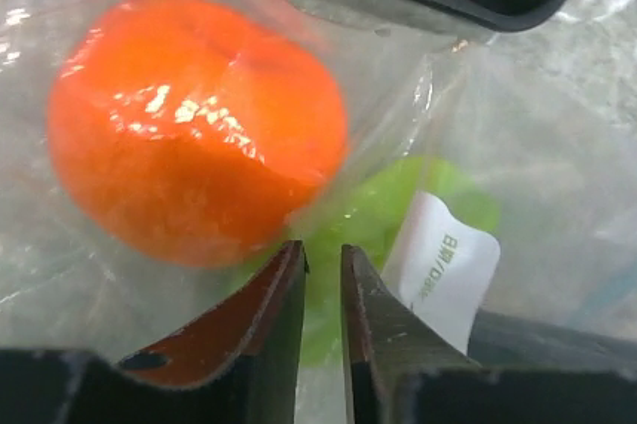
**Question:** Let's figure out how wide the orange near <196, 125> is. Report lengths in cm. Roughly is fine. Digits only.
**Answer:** 7

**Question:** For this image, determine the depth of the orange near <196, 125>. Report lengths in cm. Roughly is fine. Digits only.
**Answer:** 15

